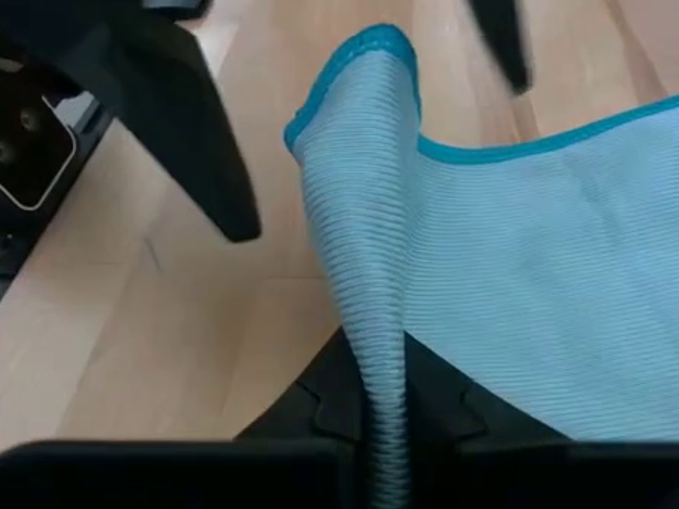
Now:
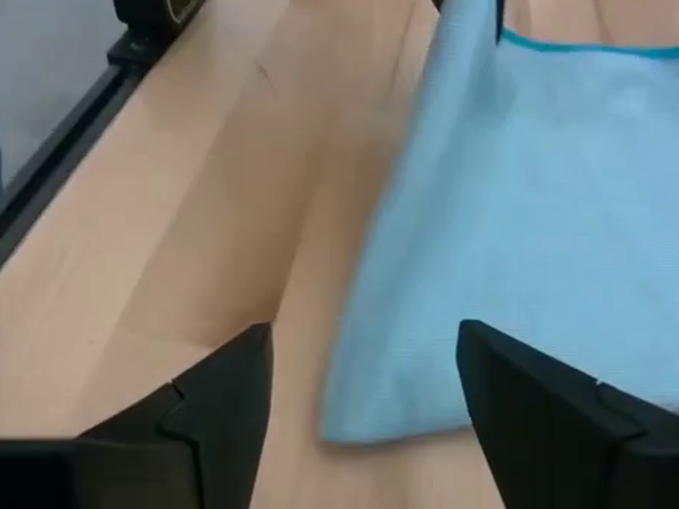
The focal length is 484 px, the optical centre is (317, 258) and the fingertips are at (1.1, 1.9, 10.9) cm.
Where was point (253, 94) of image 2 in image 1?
[145, 273]
